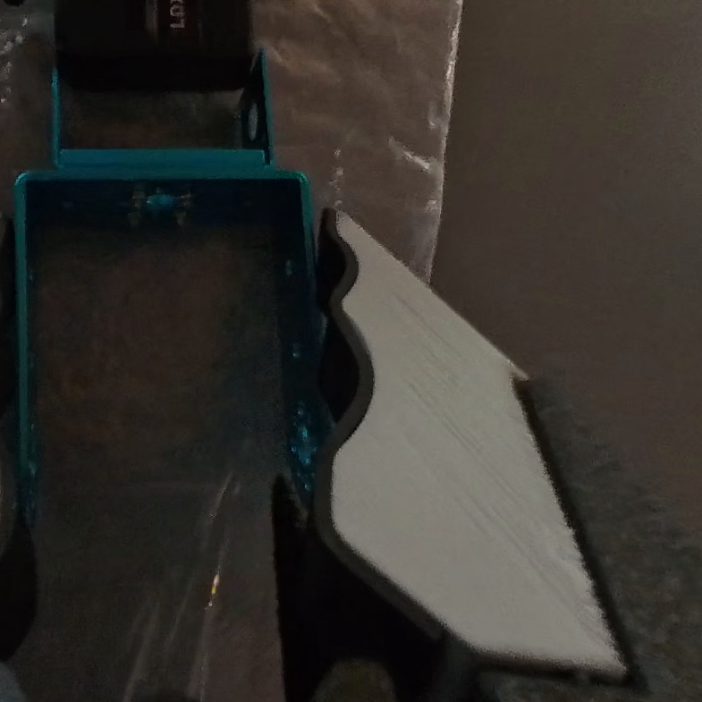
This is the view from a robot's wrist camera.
Q: is the camera less than 19cm away from the surface at (x=315, y=528)
(Y/N)
A: Y
Q: How much distance separates the camera from the surface at (x=258, y=513), in centimeters? Number only.
A: 15.2
Q: What depth does the camera see the surface at (x=58, y=467) at, in centimeters? Number only.
A: 13.9
Q: How much more distant than the surface at (x=338, y=296) is the surface at (x=521, y=255), in centimeters? Number only.
A: 7.1
Q: Work out how far the surface at (x=93, y=230) is from the camera's viewpoint. Give it in centimeters. Number only.
A: 14.6
Q: Checking: how far is the surface at (x=214, y=339) from my camera right now, in centimeters? Number only.
A: 15.3
Q: What's the 3D distance the surface at (x=93, y=230) to the surface at (x=315, y=528), in centimeters? Number only.
A: 9.8
